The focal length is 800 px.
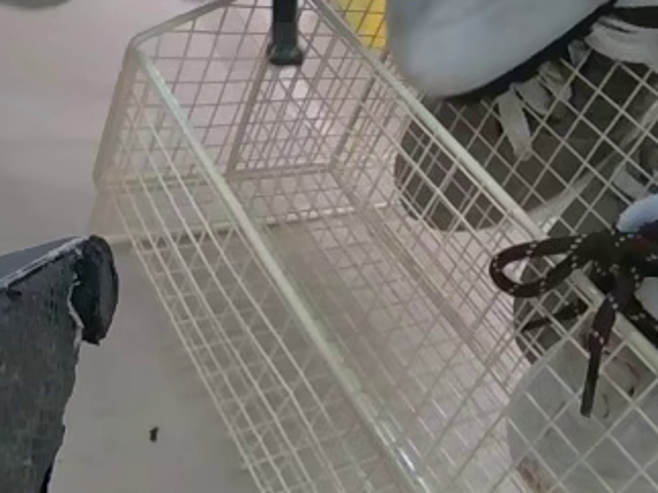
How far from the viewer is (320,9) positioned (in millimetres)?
315

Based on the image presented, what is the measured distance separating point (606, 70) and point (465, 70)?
2.06 inches

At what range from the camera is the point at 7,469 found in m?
0.078

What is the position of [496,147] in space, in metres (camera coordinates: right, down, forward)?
(0.072, -0.043, 0.344)

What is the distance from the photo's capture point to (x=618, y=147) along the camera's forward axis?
0.298 metres

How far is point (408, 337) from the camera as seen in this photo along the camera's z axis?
410mm

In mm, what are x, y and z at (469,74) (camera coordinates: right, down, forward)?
(51, -63, 288)

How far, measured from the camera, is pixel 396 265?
44.0cm

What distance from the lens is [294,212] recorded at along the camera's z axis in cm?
43.7

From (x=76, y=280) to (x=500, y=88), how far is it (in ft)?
0.744

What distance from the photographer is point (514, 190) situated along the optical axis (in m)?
0.346

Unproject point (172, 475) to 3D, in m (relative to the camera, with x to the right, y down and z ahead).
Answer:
(-0.058, 0.085, 0.306)

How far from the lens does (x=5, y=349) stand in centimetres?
7.7

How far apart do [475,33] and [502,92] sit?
1.17 inches

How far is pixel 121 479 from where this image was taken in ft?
0.977
